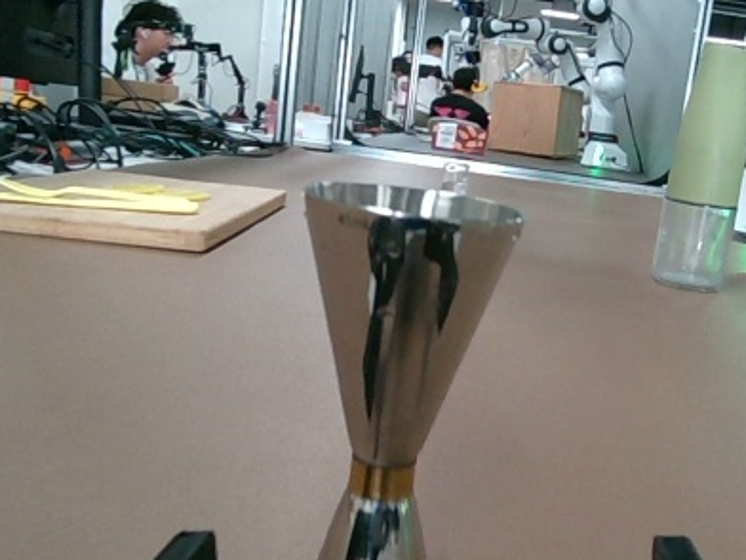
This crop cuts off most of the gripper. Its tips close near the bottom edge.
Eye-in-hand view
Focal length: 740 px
Q: Up or down in the image to point at the polished steel jigger? Answer in a sentence.
A: To be aimed dead at the polished steel jigger, I should move in my camera view up.
